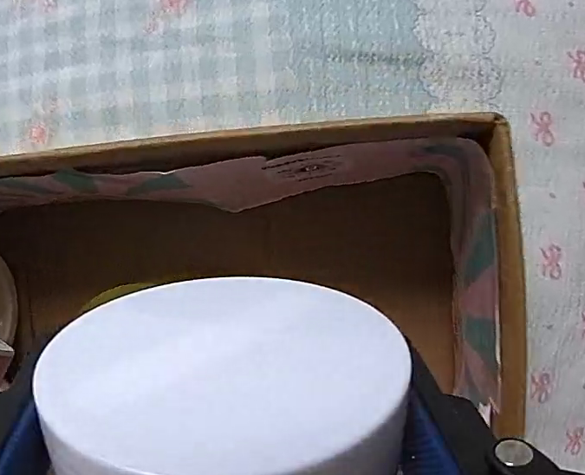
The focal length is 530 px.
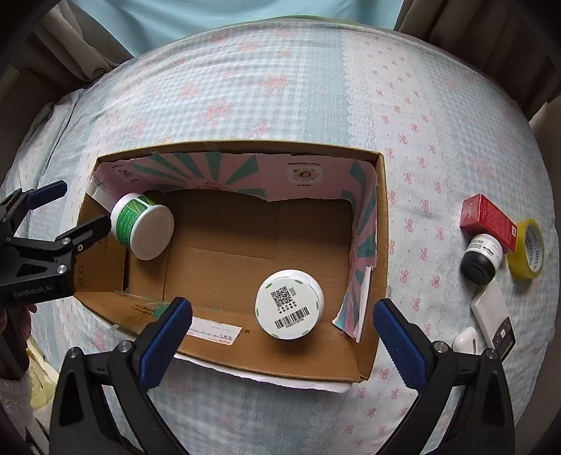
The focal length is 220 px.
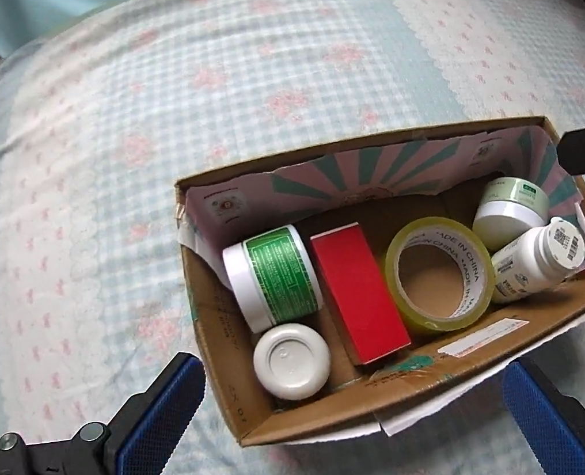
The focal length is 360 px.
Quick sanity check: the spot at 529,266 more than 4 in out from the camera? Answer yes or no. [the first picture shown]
Yes
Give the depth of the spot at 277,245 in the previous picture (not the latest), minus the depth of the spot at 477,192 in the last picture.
-4.2 in
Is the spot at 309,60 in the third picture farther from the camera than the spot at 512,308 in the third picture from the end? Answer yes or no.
Yes
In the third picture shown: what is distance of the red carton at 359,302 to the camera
~10.0 in
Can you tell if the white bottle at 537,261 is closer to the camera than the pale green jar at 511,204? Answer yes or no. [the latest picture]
Yes
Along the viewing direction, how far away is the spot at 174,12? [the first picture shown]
~9.0 in
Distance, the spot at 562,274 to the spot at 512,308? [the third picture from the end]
~4.0 in
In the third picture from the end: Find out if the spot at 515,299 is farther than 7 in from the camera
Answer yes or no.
No
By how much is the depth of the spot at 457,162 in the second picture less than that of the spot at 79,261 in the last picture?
4.6 in
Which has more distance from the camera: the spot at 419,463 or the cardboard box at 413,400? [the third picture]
The spot at 419,463
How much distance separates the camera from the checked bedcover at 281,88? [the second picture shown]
~10.2 in
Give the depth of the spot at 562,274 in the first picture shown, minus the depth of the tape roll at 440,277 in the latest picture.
-3.7 in
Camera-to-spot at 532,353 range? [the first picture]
~8.5 in
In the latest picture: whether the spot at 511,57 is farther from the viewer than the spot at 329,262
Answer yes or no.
Yes
